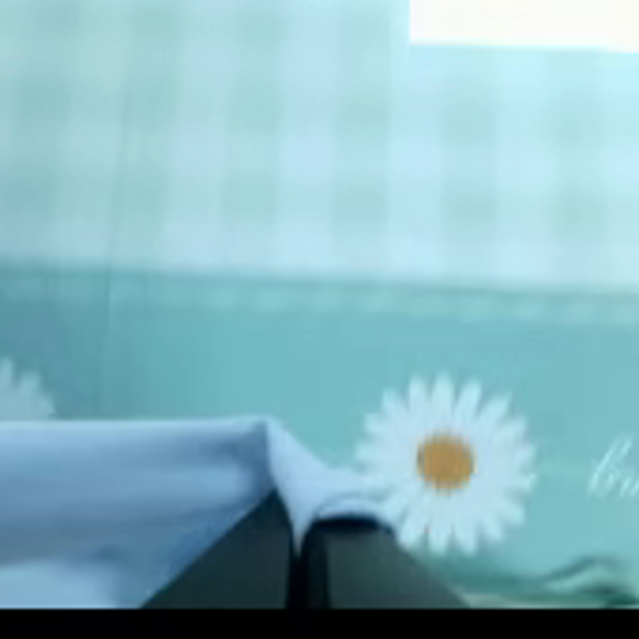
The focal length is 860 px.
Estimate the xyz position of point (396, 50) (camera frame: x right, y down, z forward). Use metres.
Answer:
(0.059, -0.207, 0.671)

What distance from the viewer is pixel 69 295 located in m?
0.605

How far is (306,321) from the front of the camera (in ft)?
1.987

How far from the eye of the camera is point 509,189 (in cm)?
64.0

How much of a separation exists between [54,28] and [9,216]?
15.5 centimetres

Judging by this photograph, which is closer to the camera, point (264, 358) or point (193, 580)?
point (193, 580)

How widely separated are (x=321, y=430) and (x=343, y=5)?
335 mm

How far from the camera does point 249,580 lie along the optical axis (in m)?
0.140

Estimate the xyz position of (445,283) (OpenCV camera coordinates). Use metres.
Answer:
(0.090, -0.025, 0.618)

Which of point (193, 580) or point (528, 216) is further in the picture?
point (528, 216)

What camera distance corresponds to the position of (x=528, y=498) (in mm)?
575

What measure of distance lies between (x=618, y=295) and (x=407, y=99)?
212 millimetres

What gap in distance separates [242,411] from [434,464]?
0.134 meters

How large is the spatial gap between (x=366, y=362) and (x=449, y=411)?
0.065 metres

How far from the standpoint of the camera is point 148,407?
585mm

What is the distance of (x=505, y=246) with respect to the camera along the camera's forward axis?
0.628m

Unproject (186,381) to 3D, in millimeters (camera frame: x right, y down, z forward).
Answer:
(-92, 43, 591)

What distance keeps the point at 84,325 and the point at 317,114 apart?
0.767 ft

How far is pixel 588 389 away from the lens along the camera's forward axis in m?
0.600

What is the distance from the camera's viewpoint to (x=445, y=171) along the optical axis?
64.3cm
